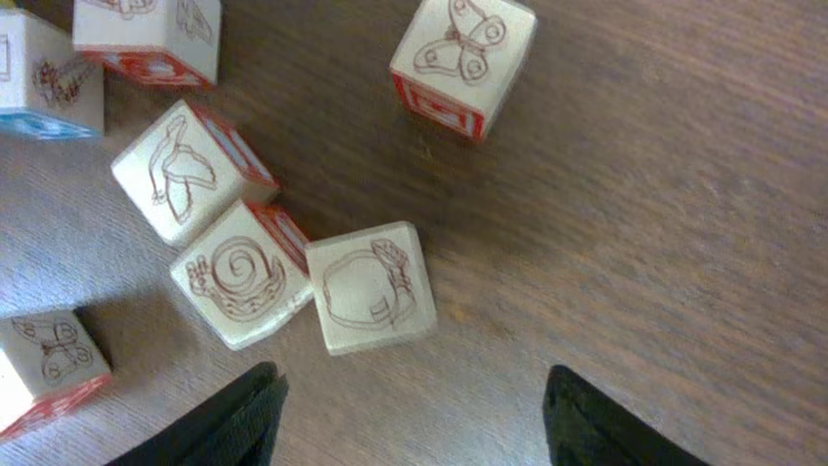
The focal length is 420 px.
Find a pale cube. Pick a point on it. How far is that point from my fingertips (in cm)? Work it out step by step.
Where the fingertips would meet: pixel (409, 385), depth: about 9.5 cm
Pale cube: pixel (463, 45), depth: about 11.8 cm
Forward = object depth - fingertip depth = 11.8 - 9.5 = 2.3 cm
Right of the fingertips: about 1.5 cm
Down from the fingertips: about -8.7 cm
Straight-line distance = sqrt(forward^2 + right^2 + down^2) = sqrt(2.3^2 + 1.5^2 + (-8.7)^2) = 9.1 cm
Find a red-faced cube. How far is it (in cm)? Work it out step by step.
Location: (53, 364)
Edges: (41, 315), (56, 416)
Apparent span = sqrt((56 - 41)^2 + (416 - 315)^2) = 102 px
Physical span: about 3.6 cm
Depth = focal length * physical span / apparent span = 420 * 3.6 / 102 = 14.8 cm
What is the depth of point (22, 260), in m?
0.16
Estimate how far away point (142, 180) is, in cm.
12.6
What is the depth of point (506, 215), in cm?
14.5
